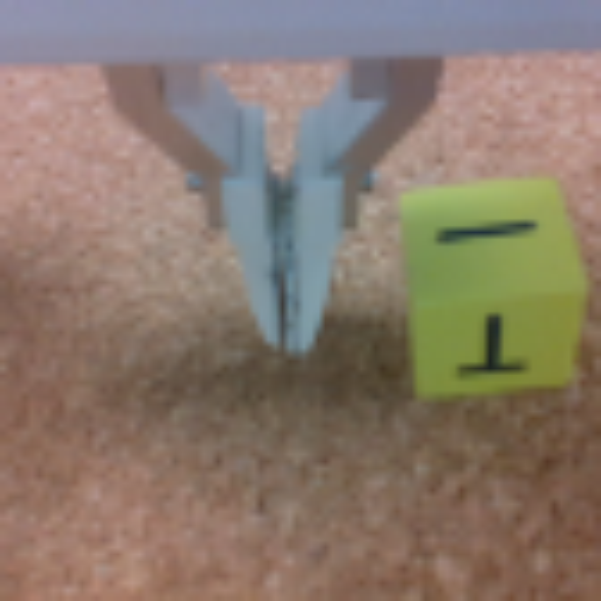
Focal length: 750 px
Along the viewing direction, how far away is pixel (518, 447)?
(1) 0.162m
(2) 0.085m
1
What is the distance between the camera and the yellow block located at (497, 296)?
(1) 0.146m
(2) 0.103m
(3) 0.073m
1
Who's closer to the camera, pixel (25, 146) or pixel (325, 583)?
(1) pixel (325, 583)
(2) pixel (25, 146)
1
